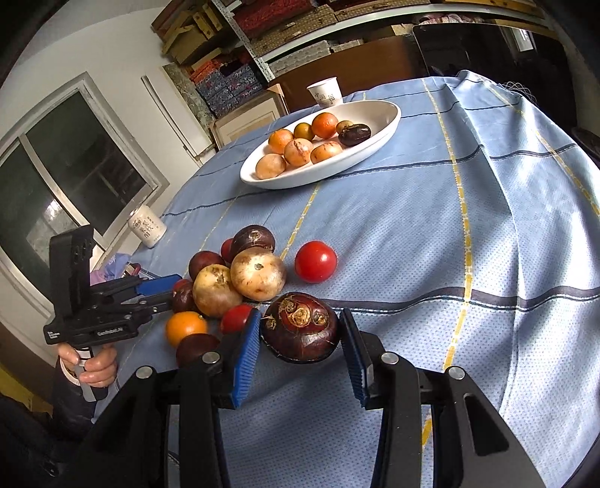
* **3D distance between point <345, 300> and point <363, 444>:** 96 millimetres
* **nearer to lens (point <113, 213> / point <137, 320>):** point <137, 320>
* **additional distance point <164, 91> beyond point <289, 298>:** 1011 millimetres
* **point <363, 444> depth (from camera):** 86 millimetres
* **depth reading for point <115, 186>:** 1101 millimetres
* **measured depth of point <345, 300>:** 156 millimetres
